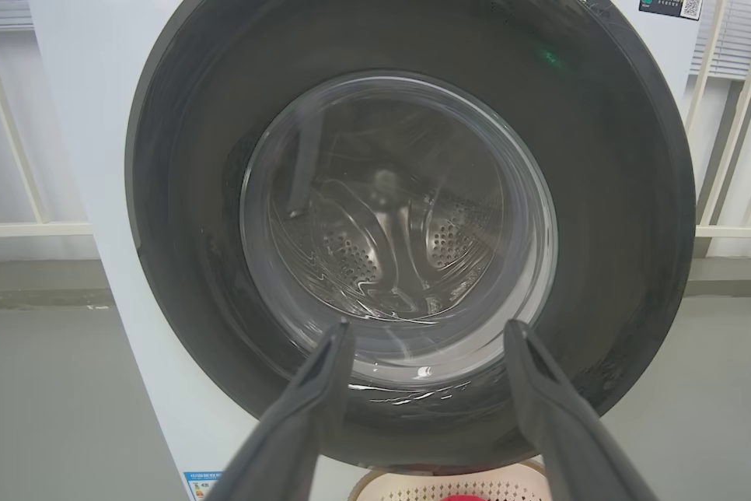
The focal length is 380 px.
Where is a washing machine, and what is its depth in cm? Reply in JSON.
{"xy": [392, 166], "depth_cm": 38.5}
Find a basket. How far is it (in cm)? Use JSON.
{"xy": [512, 485], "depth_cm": 52.1}
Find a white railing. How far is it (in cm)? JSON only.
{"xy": [40, 228], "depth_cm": 99.7}
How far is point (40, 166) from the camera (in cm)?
93.3
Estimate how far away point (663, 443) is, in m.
0.73
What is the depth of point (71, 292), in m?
1.04
